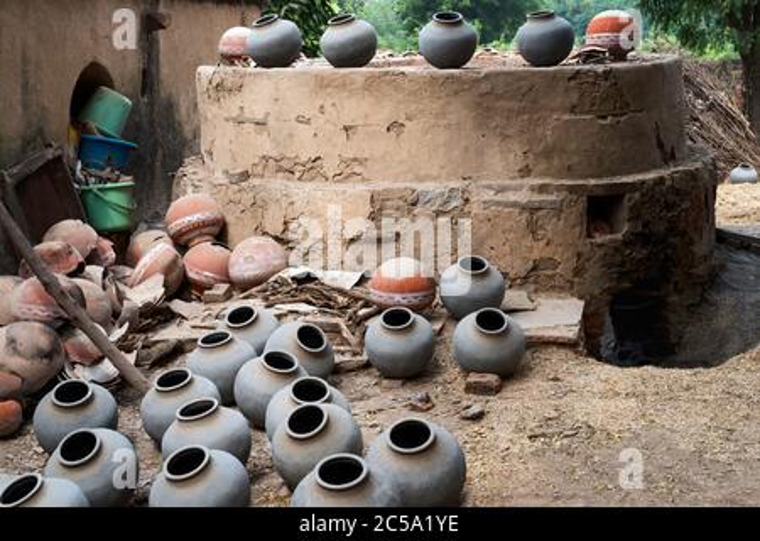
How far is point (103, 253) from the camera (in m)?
6.047
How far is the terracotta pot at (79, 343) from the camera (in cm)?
478.5
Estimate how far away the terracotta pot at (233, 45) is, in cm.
725.8
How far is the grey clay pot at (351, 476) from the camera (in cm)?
315.2
